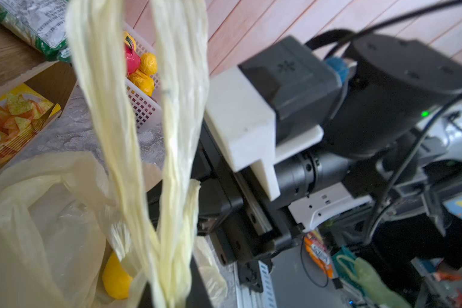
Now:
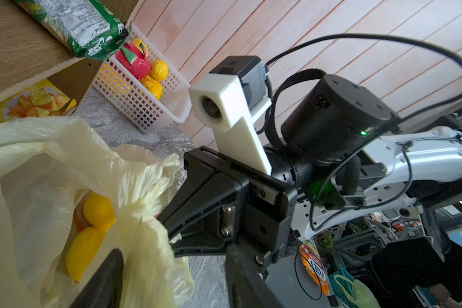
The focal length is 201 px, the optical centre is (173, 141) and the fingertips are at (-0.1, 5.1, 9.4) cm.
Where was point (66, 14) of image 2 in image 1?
[31, 11]
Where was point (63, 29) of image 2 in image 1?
[28, 29]
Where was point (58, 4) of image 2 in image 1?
[20, 0]
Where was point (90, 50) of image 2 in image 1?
[63, 51]
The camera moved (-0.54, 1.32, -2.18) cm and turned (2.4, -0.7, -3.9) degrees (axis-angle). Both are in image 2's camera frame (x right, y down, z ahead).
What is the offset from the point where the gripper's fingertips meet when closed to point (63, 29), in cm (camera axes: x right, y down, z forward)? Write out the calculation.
In image 1: (28, 29)
Lens distortion: small
With the camera's turn undone = (28, 29) rotated by (-2.4, 0.7, 3.9) degrees = (42, 32)
Parallax in x = 42 - 63 = -21 px
Pixels from centre = 42 - 173 = -131 px
Depth = (focal length * move right - pixels from centre * move ahead) / parallax = (201 * (-0.54) - (-131) * (-2.18)) / (-21) = (-108.54 - 285.58) / (-21) = -394.12 / (-21) = 18.8 cm
Right of the camera ≈ -10.3 cm
Down from the camera ≈ -9.8 cm
Offset = (right, down, depth) - fingertips = (-10.3, -9.8, 18.8) - (-0.1, 5.1, 9.4) = (-10.2, -14.9, 9.4) cm
Between the fingers? no
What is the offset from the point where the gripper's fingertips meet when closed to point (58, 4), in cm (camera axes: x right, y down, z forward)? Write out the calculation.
In image 1: (20, 0)
Lens distortion: small
With the camera's turn undone = (20, 0) rotated by (-2.4, 0.7, 3.9) degrees = (37, 4)
Parallax in x = 37 - 58 = -21 px
Pixels from centre = 37 - 173 = -136 px
Depth = (focal length * move right - pixels from centre * move ahead) / parallax = (201 * (-0.54) - (-136) * (-2.18)) / (-21) = (-108.54 - 296.48) / (-21) = -405.02 / (-21) = 19.3 cm
Right of the camera ≈ -11.1 cm
Down from the camera ≈ -12.3 cm
Offset = (right, down, depth) - fingertips = (-11.1, -12.3, 19.3) - (-0.1, 5.1, 9.4) = (-11.0, -17.4, 9.9) cm
Between the fingers? no
